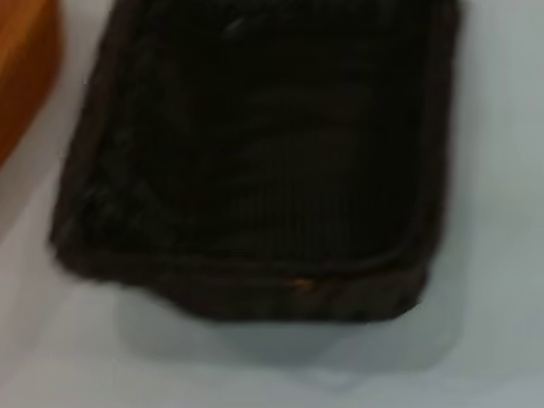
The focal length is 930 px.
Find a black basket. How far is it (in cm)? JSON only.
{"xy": [272, 113], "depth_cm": 60.1}
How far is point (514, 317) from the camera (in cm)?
51.6
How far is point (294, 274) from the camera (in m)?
0.44
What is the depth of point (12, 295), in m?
0.55
